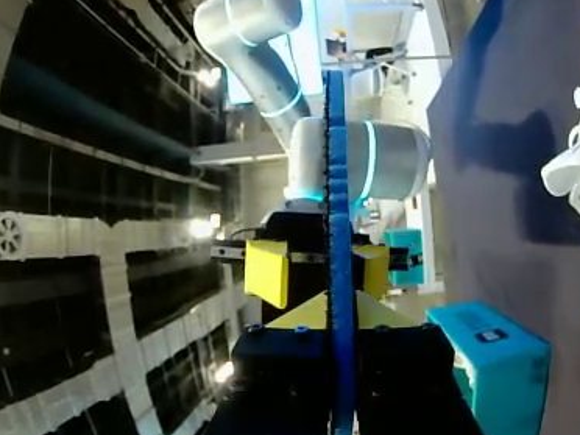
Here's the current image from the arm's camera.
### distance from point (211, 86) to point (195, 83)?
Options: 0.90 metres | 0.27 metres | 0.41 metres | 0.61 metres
0.61 metres

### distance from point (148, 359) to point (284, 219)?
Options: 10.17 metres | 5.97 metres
5.97 metres

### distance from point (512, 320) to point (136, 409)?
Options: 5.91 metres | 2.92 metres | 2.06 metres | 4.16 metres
5.91 metres

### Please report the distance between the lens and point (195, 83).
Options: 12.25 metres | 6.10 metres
6.10 metres

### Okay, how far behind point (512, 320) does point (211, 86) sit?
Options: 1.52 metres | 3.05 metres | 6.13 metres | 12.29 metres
6.13 metres

